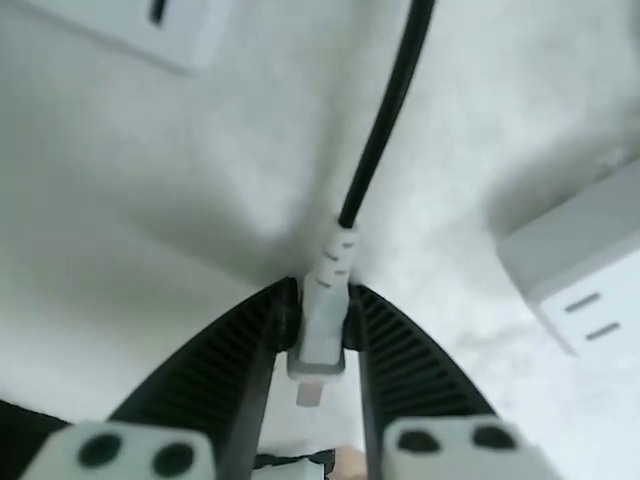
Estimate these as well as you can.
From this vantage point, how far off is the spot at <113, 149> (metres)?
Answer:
0.102 m
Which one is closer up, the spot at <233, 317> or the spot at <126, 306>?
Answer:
the spot at <233, 317>
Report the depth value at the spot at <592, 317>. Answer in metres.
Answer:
0.096 m
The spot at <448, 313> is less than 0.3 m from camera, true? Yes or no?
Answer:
yes
